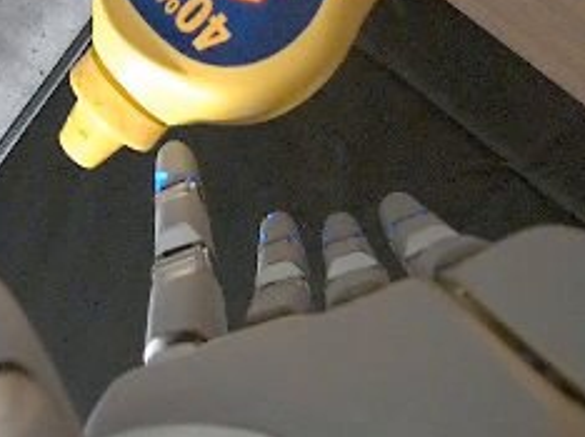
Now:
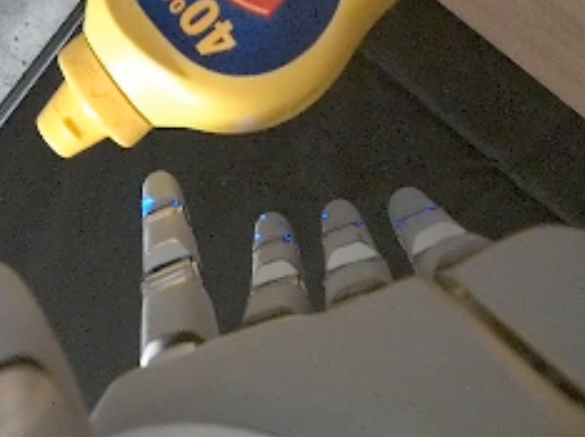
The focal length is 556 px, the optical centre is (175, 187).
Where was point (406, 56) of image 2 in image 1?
[418, 57]
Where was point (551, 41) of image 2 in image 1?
[560, 39]
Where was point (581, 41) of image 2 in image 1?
out of view
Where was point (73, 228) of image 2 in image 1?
[92, 234]
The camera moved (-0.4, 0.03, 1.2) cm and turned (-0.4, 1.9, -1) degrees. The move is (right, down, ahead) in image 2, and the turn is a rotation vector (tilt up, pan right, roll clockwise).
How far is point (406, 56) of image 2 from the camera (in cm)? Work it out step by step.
In image 1: (418, 57)
Lens distortion: small, but non-square pixels can throw off triangulation
Depth: about 61.9 cm
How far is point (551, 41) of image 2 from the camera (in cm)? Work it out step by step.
In image 1: (560, 39)
Lens distortion: small, but non-square pixels can throw off triangulation
Depth: about 45.6 cm
